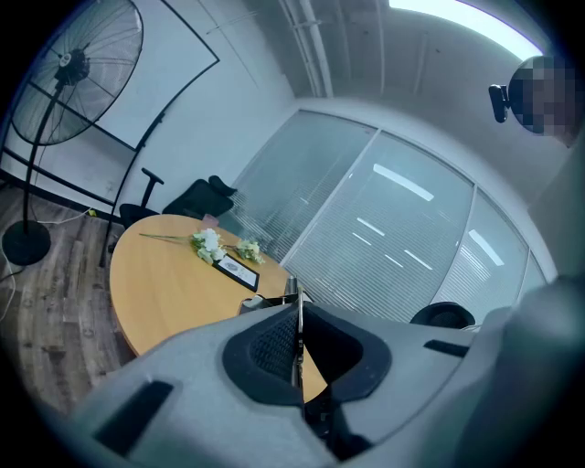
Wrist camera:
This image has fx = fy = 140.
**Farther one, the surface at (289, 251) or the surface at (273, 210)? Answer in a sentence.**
The surface at (273, 210), it's more distant.

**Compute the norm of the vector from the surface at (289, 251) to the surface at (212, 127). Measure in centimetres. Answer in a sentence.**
It comes to 143 cm.

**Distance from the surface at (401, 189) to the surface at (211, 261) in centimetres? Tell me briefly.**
approx 133 cm

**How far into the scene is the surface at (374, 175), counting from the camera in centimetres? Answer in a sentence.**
The camera is 101 cm from the surface at (374, 175).

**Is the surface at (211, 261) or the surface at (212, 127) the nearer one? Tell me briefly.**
The surface at (211, 261), by the look of it.

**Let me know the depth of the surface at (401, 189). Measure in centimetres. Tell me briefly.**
Roughly 92 cm.

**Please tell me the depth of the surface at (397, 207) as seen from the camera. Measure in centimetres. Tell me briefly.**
91 cm from the camera.

